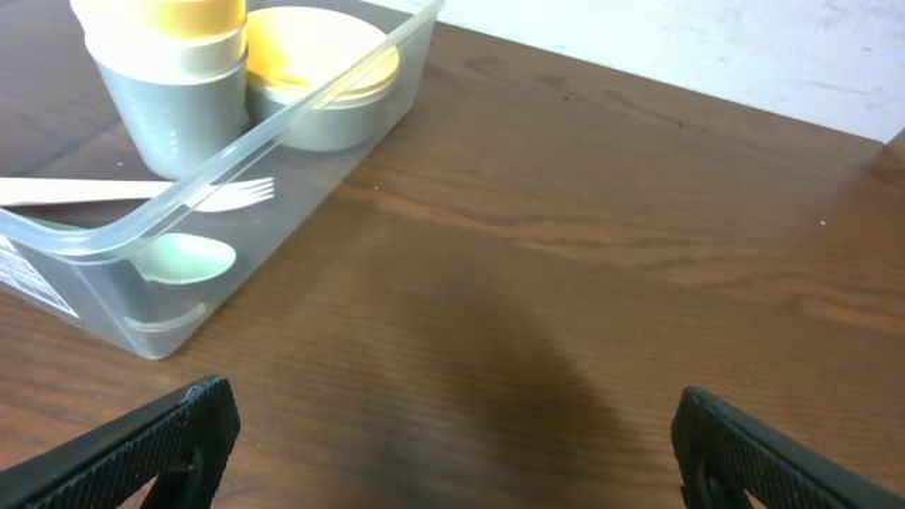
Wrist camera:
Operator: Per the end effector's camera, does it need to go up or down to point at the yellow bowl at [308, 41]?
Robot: up
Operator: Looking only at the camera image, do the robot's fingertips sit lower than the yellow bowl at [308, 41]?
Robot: yes
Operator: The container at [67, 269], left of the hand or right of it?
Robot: left
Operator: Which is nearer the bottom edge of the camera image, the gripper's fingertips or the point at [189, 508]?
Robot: the point at [189, 508]
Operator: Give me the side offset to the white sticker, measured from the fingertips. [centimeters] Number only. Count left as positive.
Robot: 17.6
